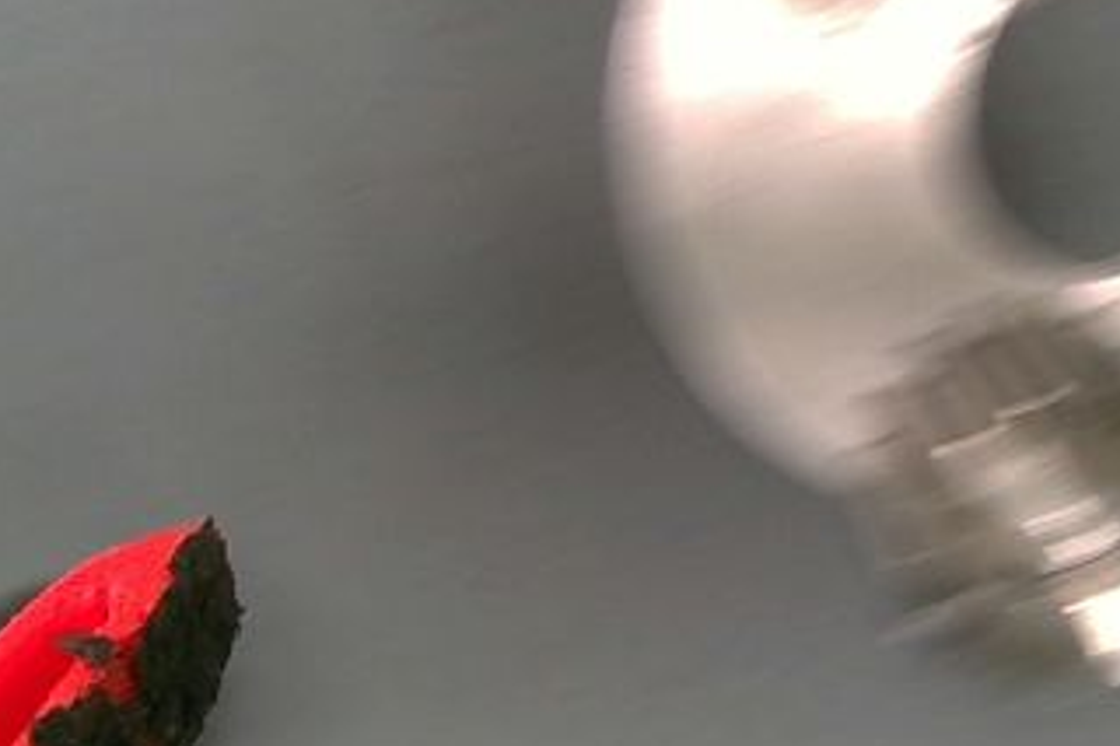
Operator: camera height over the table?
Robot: 18.5 cm.
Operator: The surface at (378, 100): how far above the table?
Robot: 0.0 cm.
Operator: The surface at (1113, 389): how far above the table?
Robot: 1.9 cm.
